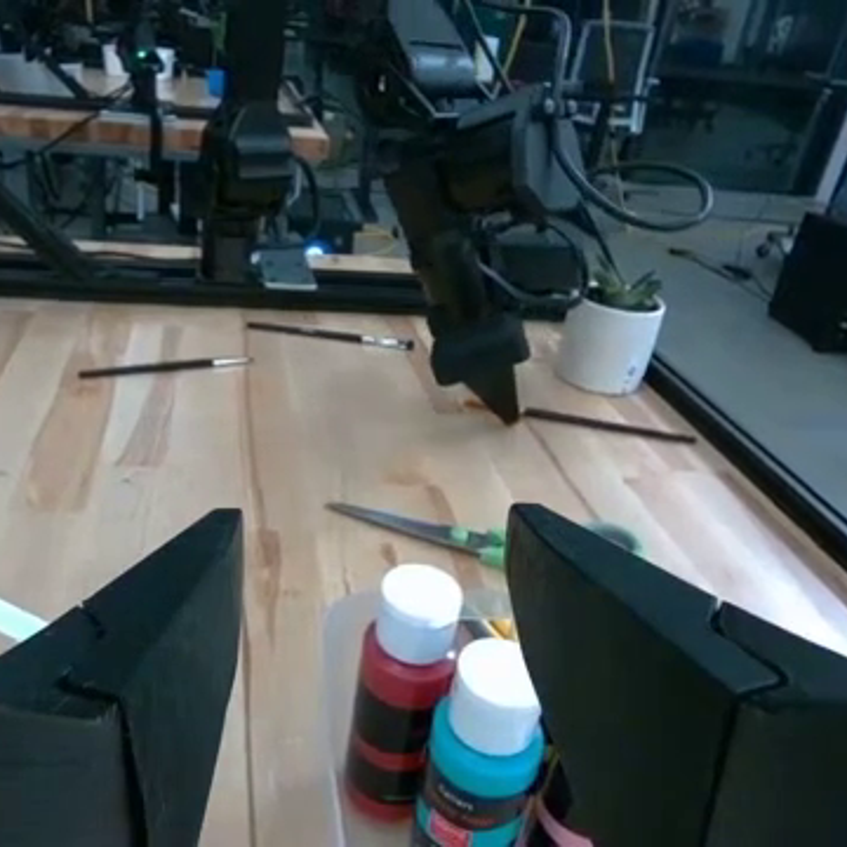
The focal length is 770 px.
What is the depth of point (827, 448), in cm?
245.4
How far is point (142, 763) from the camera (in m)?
0.063
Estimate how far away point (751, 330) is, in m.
3.328
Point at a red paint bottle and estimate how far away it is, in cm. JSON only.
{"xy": [408, 636], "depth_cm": 24.2}
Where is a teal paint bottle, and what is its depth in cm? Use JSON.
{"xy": [488, 742], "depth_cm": 22.7}
